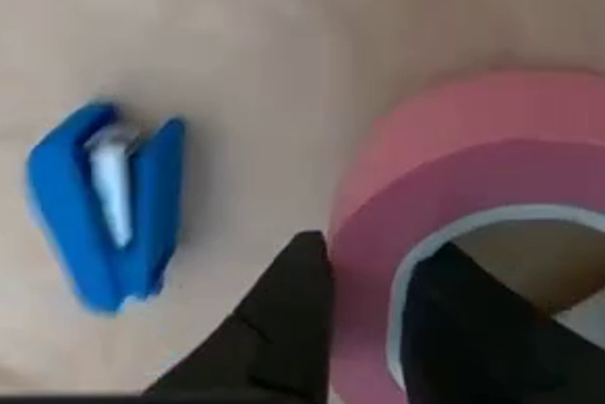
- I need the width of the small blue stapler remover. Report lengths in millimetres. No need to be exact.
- 27 millimetres
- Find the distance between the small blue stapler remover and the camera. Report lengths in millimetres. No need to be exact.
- 121 millimetres
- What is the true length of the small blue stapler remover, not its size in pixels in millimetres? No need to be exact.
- 39 millimetres
